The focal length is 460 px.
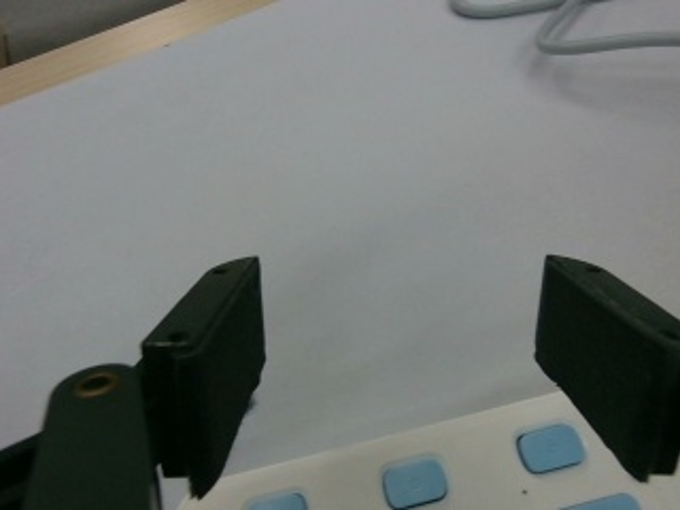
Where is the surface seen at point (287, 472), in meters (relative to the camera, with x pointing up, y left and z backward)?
(-0.068, 0.016, -0.143)

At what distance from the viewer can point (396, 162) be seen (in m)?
0.25

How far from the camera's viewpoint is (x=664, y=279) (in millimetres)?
189

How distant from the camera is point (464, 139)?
25.0 cm

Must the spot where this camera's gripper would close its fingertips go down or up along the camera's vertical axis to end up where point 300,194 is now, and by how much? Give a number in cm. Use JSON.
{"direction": "up", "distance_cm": 3.9}

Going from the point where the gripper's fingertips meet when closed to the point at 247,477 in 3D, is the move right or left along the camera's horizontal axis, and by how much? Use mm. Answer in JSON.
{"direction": "left", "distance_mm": 45}

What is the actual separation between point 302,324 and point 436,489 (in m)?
0.09

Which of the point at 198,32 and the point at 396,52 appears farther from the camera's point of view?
the point at 198,32

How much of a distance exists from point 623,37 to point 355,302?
23.0cm

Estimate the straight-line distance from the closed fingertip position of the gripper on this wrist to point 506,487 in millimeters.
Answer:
72

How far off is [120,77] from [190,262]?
178 millimetres

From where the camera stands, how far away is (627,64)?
0.861ft

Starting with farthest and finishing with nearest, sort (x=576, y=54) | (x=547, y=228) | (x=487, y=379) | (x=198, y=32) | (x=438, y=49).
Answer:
(x=198, y=32) > (x=438, y=49) > (x=576, y=54) > (x=547, y=228) > (x=487, y=379)

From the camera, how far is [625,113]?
24.3cm

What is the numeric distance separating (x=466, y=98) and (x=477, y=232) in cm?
9.7

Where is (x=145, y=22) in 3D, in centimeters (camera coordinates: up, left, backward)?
(19.6, 16.3, -39.6)

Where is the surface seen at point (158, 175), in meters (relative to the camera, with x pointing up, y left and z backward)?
(0.045, 0.102, -0.267)

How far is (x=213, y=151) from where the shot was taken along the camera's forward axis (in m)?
0.27

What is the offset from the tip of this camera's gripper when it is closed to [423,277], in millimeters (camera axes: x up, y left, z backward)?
(-3, -22, -94)

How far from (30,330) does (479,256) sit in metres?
0.21

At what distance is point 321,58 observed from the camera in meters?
0.31

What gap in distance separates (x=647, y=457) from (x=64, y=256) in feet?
0.85

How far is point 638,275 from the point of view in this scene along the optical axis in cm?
19.2

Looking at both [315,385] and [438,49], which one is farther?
[438,49]

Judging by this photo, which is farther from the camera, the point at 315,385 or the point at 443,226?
the point at 443,226

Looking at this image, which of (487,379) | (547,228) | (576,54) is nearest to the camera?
(487,379)

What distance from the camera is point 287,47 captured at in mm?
319
